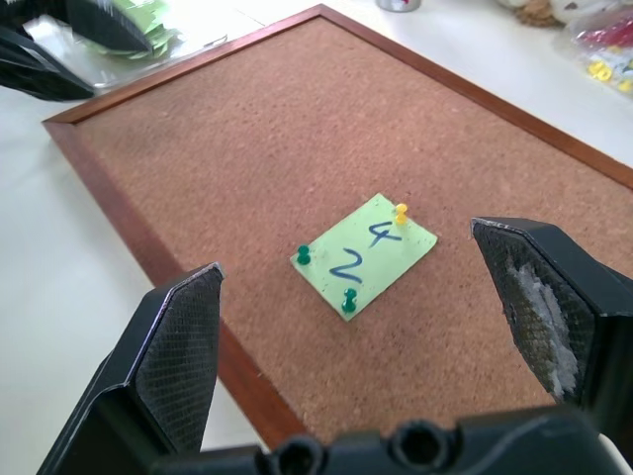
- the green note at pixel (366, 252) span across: 2.1 inches.
